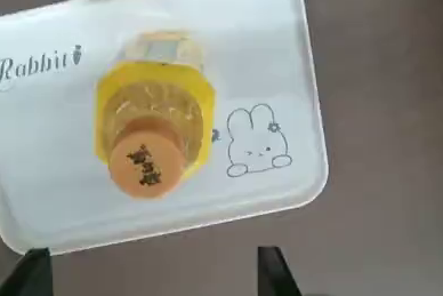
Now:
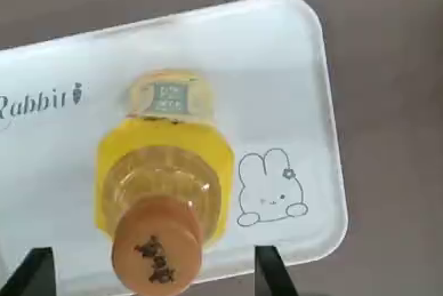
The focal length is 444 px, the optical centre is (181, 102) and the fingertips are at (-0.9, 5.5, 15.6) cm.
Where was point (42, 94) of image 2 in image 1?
[45, 55]
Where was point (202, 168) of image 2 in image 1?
[187, 100]
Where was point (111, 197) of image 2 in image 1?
[108, 124]
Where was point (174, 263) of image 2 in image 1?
[160, 167]
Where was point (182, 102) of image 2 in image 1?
[171, 52]
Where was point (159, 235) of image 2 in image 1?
[148, 144]
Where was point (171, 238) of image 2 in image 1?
[158, 147]
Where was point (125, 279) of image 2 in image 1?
[120, 183]
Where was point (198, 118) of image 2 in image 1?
[185, 62]
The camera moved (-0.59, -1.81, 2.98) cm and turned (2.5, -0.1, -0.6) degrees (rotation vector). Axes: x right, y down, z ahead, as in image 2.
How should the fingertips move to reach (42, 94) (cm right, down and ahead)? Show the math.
Same point in image 1: (45, 55)
Lens distortion: small
Corrected for the turn = (45, 55) rotated by (-2.5, 0.1, 0.6) degrees = (47, 73)
Disparity in y = 73 − 94 = -21 px
Pixels from centre = 73 − 102 = -29 px
Depth = (focal length × move down − pixels from centre × move ahead) ÷ disparity = (444 × (-1.81) − (-29) × 2.98) ÷ (-21) = (-803.64 − (-86.42)) ÷ (-21) = -717.22 ÷ (-21) = 34.2 cm
Right of the camera = (x − centre x) × depth ÷ focal length = (42 − 181) × 34.2 ÷ 444 = -10.7 cm
Down from the camera = (y − centre y) × depth ÷ focal length = (94 − 102) × 34.2 ÷ 444 = -0.6 cm
Offset = (right, down, depth) − fingertips = (-10.7, -0.6, 34.2) − (-0.9, 5.5, 15.6) = (-9.8, -6.1, 18.6) cm
Between the fingers? no
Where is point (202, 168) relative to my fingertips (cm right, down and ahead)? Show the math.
Same point in image 1: (187, 100)
Lens distortion: small
Corrected for the turn = (187, 100) rotated by (-2.5, 0.1, 0.6) degrees = (188, 119)
Disparity in y = 119 − 168 = -49 px
Pixels from centre = 119 − 102 = 17 px
Depth = (focal length × move down − pixels from centre × move ahead) ÷ disparity = (444 × (-1.81) − 17 × 2.98) ÷ (-49) = (-803.64 − 50.66) ÷ (-49) = -854.3 ÷ (-49) = 17.4 cm
Right of the camera = (x − centre x) × depth ÷ focal length = (202 − 181) × 17.4 ÷ 444 = 0.8 cm
Down from the camera = (y − centre y) × depth ÷ focal length = (168 − 102) × 17.4 ÷ 444 = 2.6 cm
Offset = (right, down, depth) − fingertips = (0.8, 2.6, 17.4) − (-0.9, 5.5, 15.6) = (1.7, -2.9, 1.8) cm
Between the fingers? no
